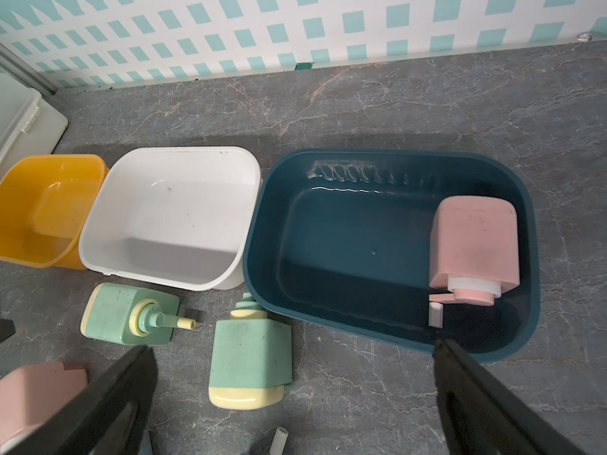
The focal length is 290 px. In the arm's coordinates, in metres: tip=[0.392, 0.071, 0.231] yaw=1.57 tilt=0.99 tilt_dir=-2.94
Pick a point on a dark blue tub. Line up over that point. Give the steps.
Dark blue tub: at (336, 259)
Spot straight below the gripper: (358, 369)
Error right in the picture ≈ -0.014 m
Error up in the picture ≈ 0.105 m
Picture right, in the arm's axes = (cos(yaw), sin(yaw)) = (cos(1.57), sin(1.57)) = (0.001, 1.000)
Picture up, in the arm's axes = (-sin(yaw), cos(yaw)) = (-1.000, 0.001)
Move = error right × picture right + error up × picture up = -0.014 × (0.001, 1.000) + 0.105 × (-1.000, 0.001) = (-0.105, -0.014) m
Target = tip + move = (0.392, 0.071) + (-0.105, -0.014) = (0.287, 0.057) m
Length of the move = √((-0.105)² + (-0.014)²) = 0.106 m
Lined up before moving (within 0.02 m)? 0.106 ≥ 0.02, so no
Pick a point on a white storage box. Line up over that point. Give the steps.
White storage box: at (173, 209)
Spot straight below the gripper: (358, 369)
Error right in the picture ≈ -0.256 m
Error up in the picture ≈ 0.200 m
Picture right, in the arm's axes = (cos(yaw), sin(yaw)) = (cos(1.57), sin(1.57)) = (0.001, 1.000)
Picture up, in the arm's axes = (-sin(yaw), cos(yaw)) = (-1.000, 0.001)
Move = error right × picture right + error up × picture up = -0.256 × (0.001, 1.000) + 0.200 × (-1.000, 0.001) = (-0.200, -0.256) m
Target = tip + move = (0.392, 0.071) + (-0.200, -0.256) = (0.192, -0.185) m
Length of the move = √((-0.200)² + (-0.256)²) = 0.325 m
Lined up before moving (within 0.02 m)? 0.325 ≥ 0.02, so no
